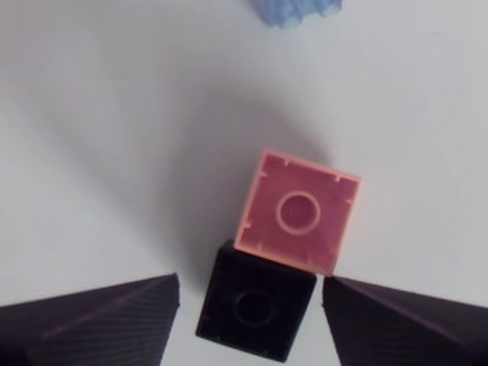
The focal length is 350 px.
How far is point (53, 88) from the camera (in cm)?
13.4
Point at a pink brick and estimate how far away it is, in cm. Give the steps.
Pixel: (302, 192)
Endpoints: (281, 263), (312, 163)
Apparent size = √((312 − 281)² + (263 − 163)²) = 105 px
Real size ≈ 3.2 cm
Distance = focal length × real size ÷ apparent size = 350 × 3.2 ÷ 105 = 10.7 cm
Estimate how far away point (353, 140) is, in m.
0.12
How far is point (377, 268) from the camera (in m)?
0.12
